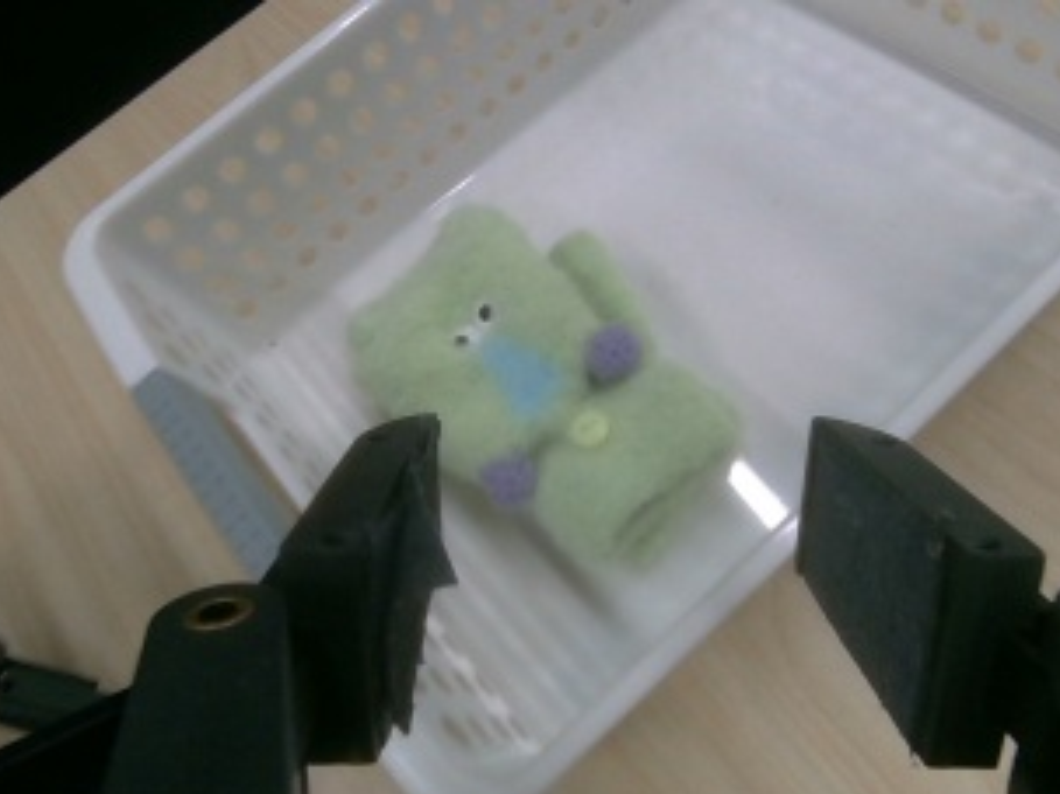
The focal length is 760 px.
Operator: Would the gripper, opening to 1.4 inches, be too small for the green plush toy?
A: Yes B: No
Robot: A
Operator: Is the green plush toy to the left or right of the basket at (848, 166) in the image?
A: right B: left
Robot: B
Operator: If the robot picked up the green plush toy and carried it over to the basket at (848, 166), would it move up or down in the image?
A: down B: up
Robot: B
